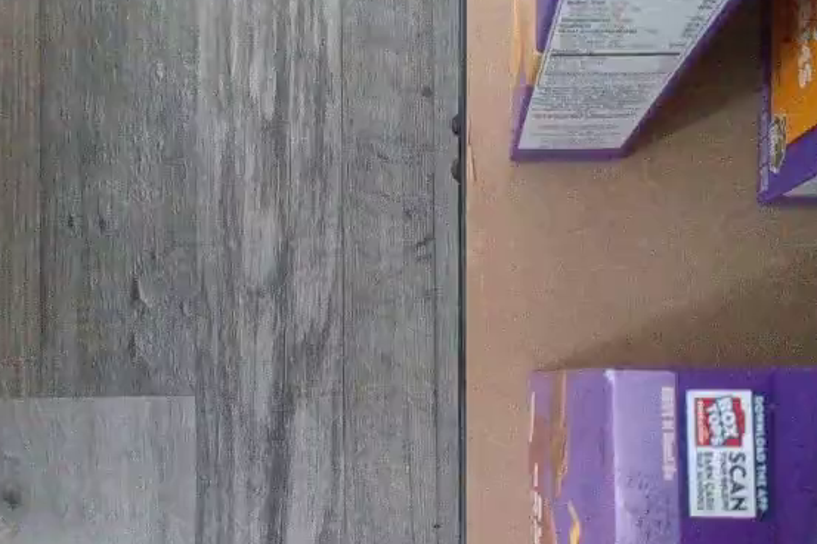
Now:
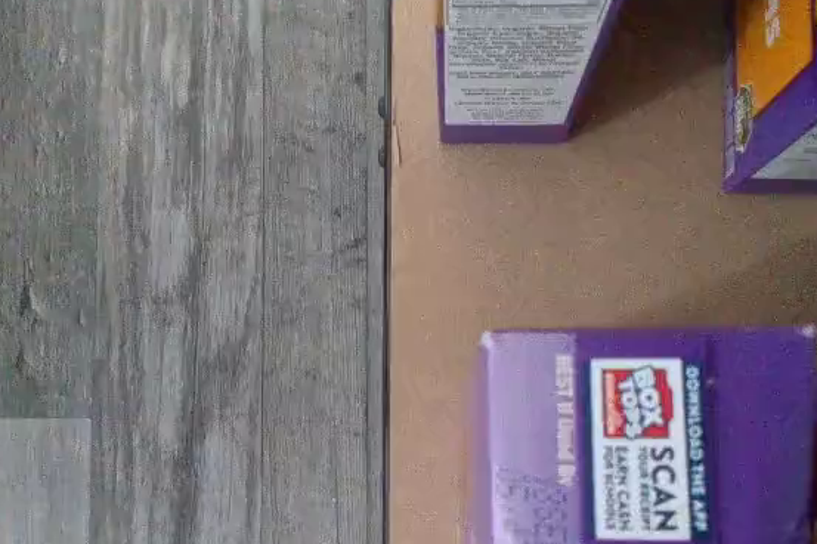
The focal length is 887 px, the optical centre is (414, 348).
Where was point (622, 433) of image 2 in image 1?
[709, 443]
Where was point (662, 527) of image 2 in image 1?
[736, 508]
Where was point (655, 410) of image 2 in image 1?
[732, 426]
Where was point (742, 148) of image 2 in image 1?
[775, 169]
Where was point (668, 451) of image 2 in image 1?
[741, 455]
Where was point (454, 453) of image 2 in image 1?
[522, 430]
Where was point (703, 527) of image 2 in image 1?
[765, 507]
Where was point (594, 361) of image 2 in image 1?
[689, 391]
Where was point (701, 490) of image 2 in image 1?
[763, 482]
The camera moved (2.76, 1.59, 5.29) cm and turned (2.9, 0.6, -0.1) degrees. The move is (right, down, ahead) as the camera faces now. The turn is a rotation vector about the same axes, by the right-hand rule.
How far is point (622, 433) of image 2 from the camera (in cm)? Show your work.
Same point in image 1: (709, 443)
Lens distortion: small
Without the rotation = (709, 443) rotated by (-2.9, -0.6, 0.1) degrees = (700, 489)
Shift in x = 700 - 622 = 78 px
Pixels from centre = 700 - 414 = 286 px
Depth = (focal length × move right - pixels from centre × move ahead) / shift = (887 × 2.76 - 286 × 5.29) / 78 = (2448.12 - 1512.94) / 78 = 935.18 / 78 = 12.0 cm
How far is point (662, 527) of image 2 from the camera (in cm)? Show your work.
Same point in image 1: (736, 508)
Lens distortion: small
Without the rotation = (736, 508) rotated by (-2.9, -0.6, 0.1) degrees = (729, 555)
Shift in x = 729 - 662 = 67 px
Pixels from centre = 729 - 414 = 315 px
Depth = (focal length × move right - pixels from centre × move ahead) / shift = (887 × 2.76 - 315 × 5.29) / 67 = (2448.12 - 1666.35) / 67 = 781.77 / 67 = 11.7 cm
